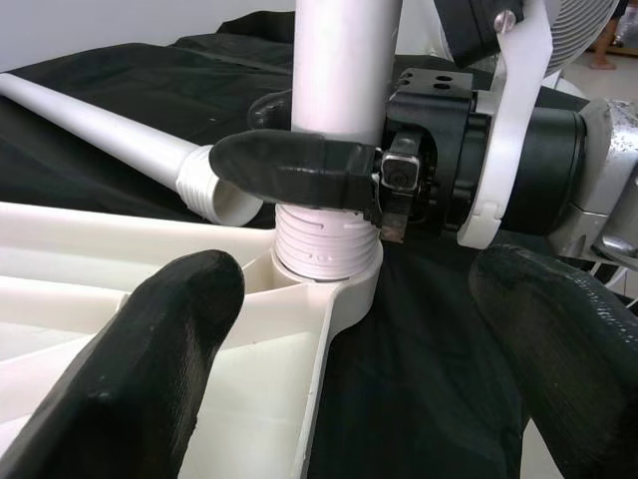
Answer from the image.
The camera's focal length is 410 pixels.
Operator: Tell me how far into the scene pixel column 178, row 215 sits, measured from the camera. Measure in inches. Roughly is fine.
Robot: approximately 11 inches
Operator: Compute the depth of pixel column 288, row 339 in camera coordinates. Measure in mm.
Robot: approximately 191 millimeters
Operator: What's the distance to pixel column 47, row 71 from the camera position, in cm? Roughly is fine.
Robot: approximately 48 centimeters
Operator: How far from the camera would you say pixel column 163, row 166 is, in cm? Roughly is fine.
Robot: approximately 27 centimeters
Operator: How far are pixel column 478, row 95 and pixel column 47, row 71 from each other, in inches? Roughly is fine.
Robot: approximately 21 inches
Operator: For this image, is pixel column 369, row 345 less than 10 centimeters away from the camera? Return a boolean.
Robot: false
